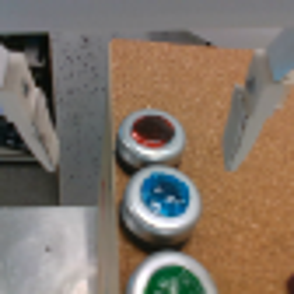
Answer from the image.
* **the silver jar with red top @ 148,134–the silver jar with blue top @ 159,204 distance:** 3 inches
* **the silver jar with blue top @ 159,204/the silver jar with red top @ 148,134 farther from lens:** the silver jar with red top
